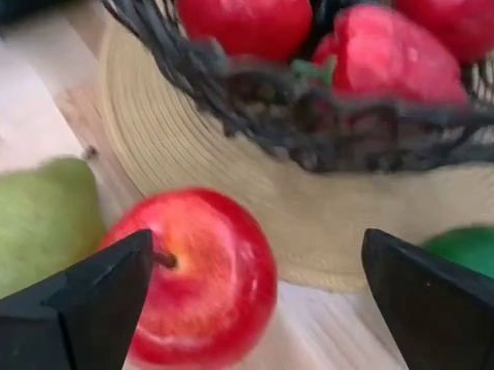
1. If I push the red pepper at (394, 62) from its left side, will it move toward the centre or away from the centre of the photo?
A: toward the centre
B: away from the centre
B
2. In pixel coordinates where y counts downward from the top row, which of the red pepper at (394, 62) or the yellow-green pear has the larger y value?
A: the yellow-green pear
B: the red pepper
A
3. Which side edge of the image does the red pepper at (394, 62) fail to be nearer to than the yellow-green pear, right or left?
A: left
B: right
A
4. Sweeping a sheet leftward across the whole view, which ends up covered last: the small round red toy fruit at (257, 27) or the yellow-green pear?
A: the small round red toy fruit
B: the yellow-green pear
B
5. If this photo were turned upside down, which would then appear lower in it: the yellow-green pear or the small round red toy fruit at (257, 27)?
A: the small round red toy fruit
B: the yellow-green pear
A
